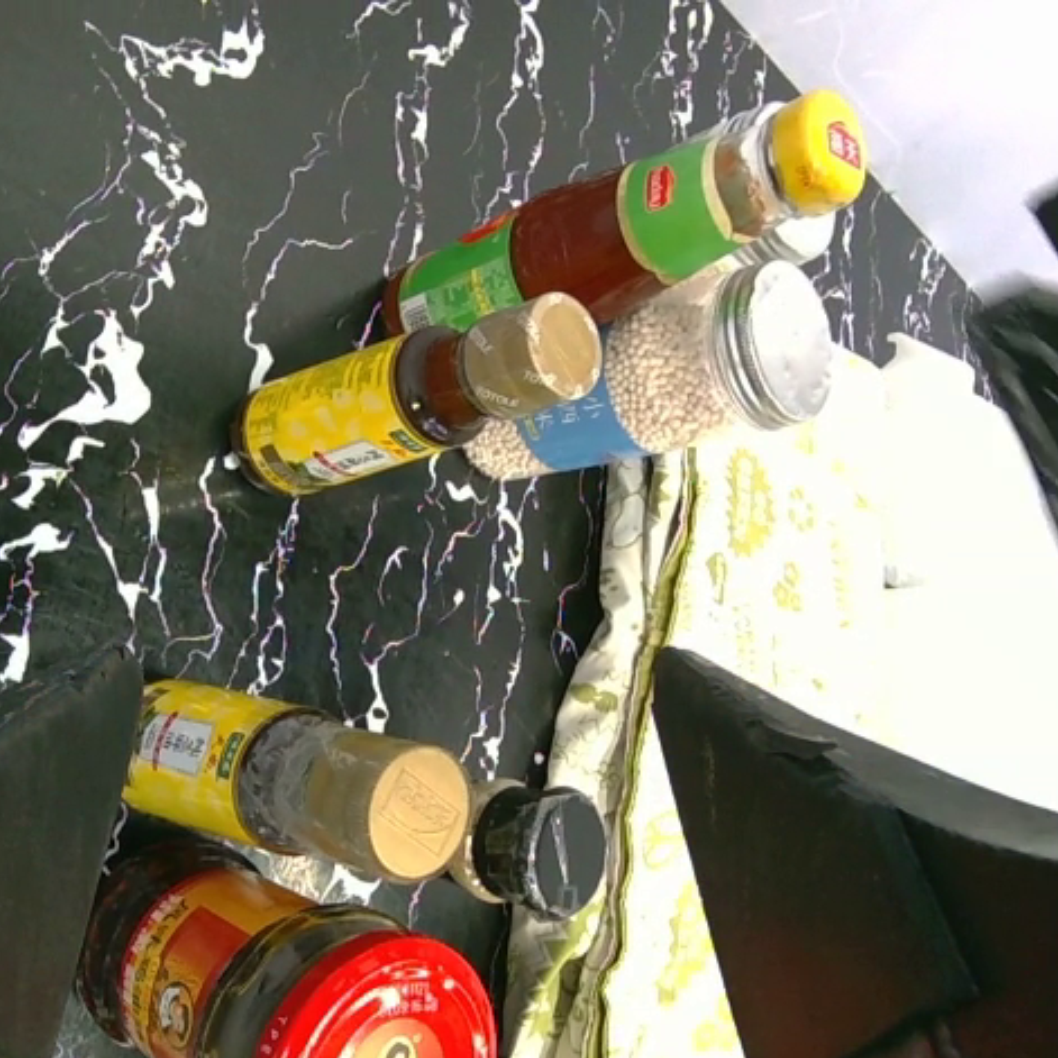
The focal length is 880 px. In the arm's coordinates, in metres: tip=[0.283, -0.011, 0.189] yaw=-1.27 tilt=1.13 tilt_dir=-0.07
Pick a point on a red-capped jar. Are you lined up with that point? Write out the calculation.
Red-capped jar: pixel (216, 971)
Where the gripper would land if lowered vertically: (75, 660)
Gap right in the picture: about 0.011 m
Gap up in the picture: about -0.077 m
Picture right, in the arm's axes = (cos(yaw), sin(yaw)) = (cos(-1.27), sin(-1.27)) = (0.296, -0.955)
Picture up, in the arm's axes = (-sin(yaw), cos(yaw)) = (0.955, 0.296)
Move = gap right * picture right + gap up * picture up = 0.011 * (0.296, -0.955) + (-0.077) * (0.955, 0.296) = (-0.070, -0.033) m
New position = tip + move = (0.283, -0.011) + (-0.070, -0.033) = (0.213, -0.044) m
Length of the move = sqrt((-0.070)^2 + (-0.033)^2) = 0.077 m
Lined up (within 0.02 m)? 0.077 >= 0.02, so no
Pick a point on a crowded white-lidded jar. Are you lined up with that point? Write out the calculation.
Crowded white-lidded jar: pixel (719, 353)
Where the gripper would land if lowered vertically: (75, 660)
Gap right in the picture: about 0.162 m
Gap up in the picture: about 0.105 m
Picture right, in the arm's axes = (cos(yaw), sin(yaw)) = (cos(-1.27), sin(-1.27)) = (0.296, -0.955)
Picture up, in the arm's axes = (-sin(yaw), cos(yaw)) = (0.955, 0.296)
Move = gap right * picture right + gap up * picture up = 0.162 * (0.296, -0.955) + 0.105 * (0.955, 0.296) = (0.148, -0.124) m
New position = tip + move = (0.283, -0.011) + (0.148, -0.124) = (0.431, -0.135) m
Length of the move = sqrt(0.148^2 + (-0.124)^2) = 0.193 m
Lined up (within 0.02 m)? 0.193 >= 0.02, so no
